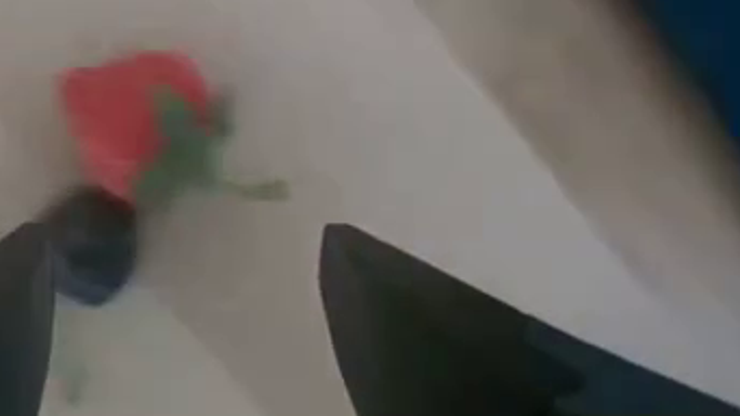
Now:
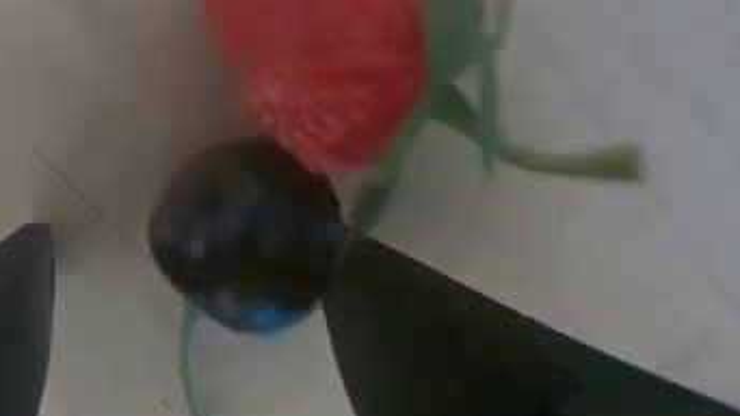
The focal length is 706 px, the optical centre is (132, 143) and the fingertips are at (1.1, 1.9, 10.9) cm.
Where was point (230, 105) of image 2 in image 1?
[83, 167]
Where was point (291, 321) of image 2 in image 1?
[113, 296]
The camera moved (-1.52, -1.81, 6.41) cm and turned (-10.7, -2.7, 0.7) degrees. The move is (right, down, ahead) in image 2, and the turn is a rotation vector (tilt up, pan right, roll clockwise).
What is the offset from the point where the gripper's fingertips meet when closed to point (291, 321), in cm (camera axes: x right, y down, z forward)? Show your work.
Match in image 1: (113, 296)
Lens distortion: small
With the camera's turn undone = (113, 296) rotated by (10.7, 2.7, -0.7) degrees = (147, 162)
Parallax in y = 162 - 321 = -159 px
Pixels from centre = 162 - 143 = 19 px
Depth = (focal length * move down - pixels from centre * move ahead) / parallax = (706 * (-1.81) - 19 * 6.41) / (-159) = (-1277.86 - 121.79) / (-159) = -1399.65 / (-159) = 8.8 cm
Right of the camera = (x - centre x) * depth / focal length = (291 - 132) * 8.8 / 706 = 2.0 cm
Down from the camera = (y - centre y) * depth / focal length = (321 - 143) * 8.8 / 706 = 2.2 cm
Offset = (right, down, depth) - fingertips = (2.0, 2.2, 8.8) - (1.1, 1.9, 10.9) = (0.9, 0.3, -2.1) cm
Would the fingertips close on that exact spot? yes
